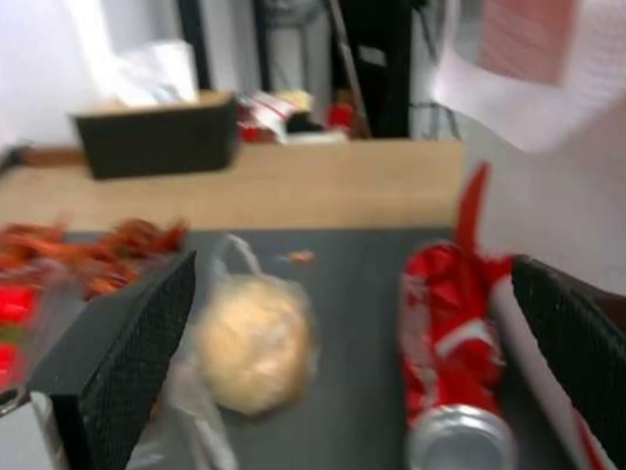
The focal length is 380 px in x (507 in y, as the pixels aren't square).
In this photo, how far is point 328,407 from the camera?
0.797ft

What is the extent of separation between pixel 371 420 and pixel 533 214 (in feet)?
0.426

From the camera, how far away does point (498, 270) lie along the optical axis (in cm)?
23.8

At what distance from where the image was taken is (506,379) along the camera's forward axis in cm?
24.7

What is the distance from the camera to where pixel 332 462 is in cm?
21.6

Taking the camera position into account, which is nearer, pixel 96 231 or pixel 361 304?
pixel 361 304

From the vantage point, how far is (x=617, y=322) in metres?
0.082

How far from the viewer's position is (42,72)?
62.2 cm

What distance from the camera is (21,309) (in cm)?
32.4

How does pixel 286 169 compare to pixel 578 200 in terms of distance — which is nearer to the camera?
pixel 578 200

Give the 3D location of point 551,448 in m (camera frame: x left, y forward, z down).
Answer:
(-0.136, 0.209, 0.091)

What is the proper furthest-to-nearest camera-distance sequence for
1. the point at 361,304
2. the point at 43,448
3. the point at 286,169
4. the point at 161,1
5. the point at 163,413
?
the point at 161,1, the point at 286,169, the point at 361,304, the point at 163,413, the point at 43,448

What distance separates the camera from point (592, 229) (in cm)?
16.3

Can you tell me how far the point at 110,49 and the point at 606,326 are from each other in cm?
75.6

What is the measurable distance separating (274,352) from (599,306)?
0.189 m

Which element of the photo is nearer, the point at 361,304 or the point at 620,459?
the point at 620,459

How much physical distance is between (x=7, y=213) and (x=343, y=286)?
0.479 metres

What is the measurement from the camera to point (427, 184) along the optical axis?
469 mm

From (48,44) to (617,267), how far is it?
0.745m

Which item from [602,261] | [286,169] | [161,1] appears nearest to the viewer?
[602,261]

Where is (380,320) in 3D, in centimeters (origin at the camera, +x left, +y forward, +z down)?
(-5.4, 29.8, 5.1)

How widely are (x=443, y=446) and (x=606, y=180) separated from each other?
11.6 cm

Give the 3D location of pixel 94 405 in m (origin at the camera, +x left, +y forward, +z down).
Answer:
(0.042, 0.073, 0.025)
